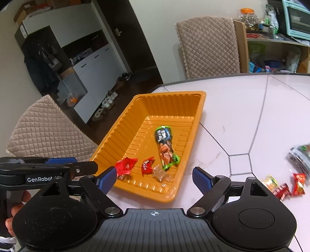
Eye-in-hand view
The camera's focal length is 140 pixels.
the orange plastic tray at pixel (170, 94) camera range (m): 0.376
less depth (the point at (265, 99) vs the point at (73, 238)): point at (73, 238)
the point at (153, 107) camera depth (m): 0.425
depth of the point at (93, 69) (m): 2.133
